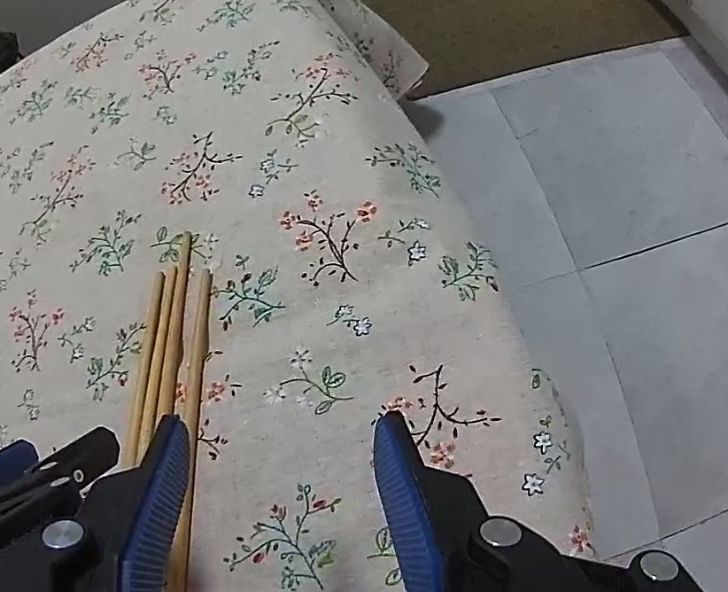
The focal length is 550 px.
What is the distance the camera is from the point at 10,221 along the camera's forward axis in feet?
1.185

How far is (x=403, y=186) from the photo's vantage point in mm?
295

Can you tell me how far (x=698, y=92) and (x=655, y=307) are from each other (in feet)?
1.180

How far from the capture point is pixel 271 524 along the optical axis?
8.87 inches

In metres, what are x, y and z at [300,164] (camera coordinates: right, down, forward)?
(-0.036, -0.077, 0.312)

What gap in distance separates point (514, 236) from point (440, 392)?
433 mm

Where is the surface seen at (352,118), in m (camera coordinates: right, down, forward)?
(-0.005, -0.106, 0.317)

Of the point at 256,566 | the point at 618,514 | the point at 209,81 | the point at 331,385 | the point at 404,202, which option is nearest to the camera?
the point at 256,566

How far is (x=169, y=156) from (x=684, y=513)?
571 millimetres

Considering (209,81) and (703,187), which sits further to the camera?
(703,187)

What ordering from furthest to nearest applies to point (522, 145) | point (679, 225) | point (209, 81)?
point (522, 145) → point (679, 225) → point (209, 81)

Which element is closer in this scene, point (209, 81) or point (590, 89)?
point (209, 81)

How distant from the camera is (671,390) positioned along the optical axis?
1.674ft

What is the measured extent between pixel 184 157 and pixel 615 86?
62.8 cm

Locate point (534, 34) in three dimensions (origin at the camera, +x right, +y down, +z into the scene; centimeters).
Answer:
(27.8, -40.3, 75.6)

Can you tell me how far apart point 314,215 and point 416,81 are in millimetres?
412

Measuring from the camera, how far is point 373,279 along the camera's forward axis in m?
0.269

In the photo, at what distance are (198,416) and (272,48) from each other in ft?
0.857

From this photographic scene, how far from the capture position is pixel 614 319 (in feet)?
1.829

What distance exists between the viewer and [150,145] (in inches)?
13.86

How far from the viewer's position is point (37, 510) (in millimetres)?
138

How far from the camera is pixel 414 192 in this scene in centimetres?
29.7

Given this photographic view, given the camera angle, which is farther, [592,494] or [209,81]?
[592,494]
